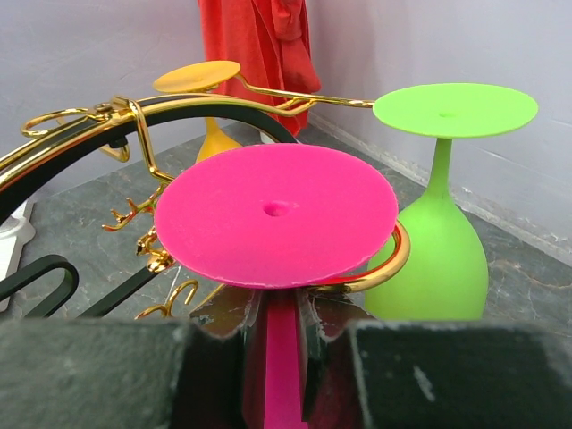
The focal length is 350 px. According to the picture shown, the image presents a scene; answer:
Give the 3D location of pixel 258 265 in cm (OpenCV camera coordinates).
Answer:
(-0.7, 1.3, 9.2)

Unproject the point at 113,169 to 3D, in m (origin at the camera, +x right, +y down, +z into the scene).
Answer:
(-0.367, -0.098, 0.737)

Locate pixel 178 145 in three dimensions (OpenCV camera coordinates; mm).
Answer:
(-233, -153, 756)

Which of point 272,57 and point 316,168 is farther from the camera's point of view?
point 272,57

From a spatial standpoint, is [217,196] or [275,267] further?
[217,196]

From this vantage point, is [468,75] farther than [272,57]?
No

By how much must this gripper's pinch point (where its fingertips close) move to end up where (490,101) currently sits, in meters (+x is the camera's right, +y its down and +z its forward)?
(0.112, -0.079, 0.038)

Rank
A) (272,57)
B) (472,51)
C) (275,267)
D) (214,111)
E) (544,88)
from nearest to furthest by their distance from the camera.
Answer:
1. (275,267)
2. (214,111)
3. (544,88)
4. (472,51)
5. (272,57)

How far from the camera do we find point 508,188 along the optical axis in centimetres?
42.3

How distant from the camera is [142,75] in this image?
722 mm

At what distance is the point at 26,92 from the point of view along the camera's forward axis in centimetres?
63.2

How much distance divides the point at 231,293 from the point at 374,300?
0.15m

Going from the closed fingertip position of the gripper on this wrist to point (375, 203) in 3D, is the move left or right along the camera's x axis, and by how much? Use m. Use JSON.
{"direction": "right", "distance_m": 0.030}

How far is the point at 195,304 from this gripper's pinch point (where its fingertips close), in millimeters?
311

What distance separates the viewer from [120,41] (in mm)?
670

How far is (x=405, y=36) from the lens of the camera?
459mm

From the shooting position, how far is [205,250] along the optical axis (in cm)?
9.5

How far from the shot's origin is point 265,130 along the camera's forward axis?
229 mm

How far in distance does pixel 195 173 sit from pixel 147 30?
27.86 inches

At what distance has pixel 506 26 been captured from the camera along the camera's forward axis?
350 mm

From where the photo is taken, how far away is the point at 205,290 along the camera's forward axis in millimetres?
442

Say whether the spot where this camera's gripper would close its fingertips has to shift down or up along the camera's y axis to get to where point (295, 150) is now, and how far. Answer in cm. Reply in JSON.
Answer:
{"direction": "up", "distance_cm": 4.2}

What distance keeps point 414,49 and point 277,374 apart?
46.6 centimetres

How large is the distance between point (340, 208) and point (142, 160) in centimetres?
70.4

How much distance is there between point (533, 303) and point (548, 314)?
16 mm

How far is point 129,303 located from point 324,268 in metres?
0.42

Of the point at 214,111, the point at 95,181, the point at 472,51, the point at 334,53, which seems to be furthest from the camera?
the point at 95,181
